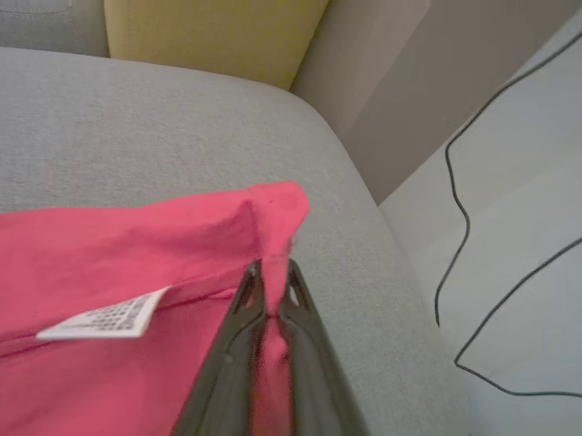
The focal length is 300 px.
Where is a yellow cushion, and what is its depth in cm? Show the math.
Location: (240, 38)
Opposite edges: (109, 44), (308, 44)
Size in the image = 308 - 109 = 199 px
Real size ≈ 30.4 cm
Distance from the camera = focal length * real size / size in the image = 300 * 30.4 / 199 = 45.8 cm
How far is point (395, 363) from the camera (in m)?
0.247
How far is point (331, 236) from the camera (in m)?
0.286
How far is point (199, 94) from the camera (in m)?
0.347
